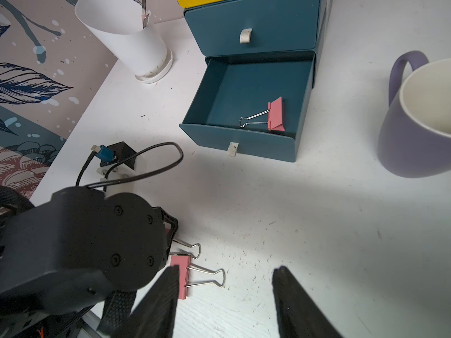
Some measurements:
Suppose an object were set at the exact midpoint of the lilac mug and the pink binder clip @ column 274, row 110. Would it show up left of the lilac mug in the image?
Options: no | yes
yes
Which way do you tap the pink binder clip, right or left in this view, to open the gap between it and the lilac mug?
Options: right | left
left
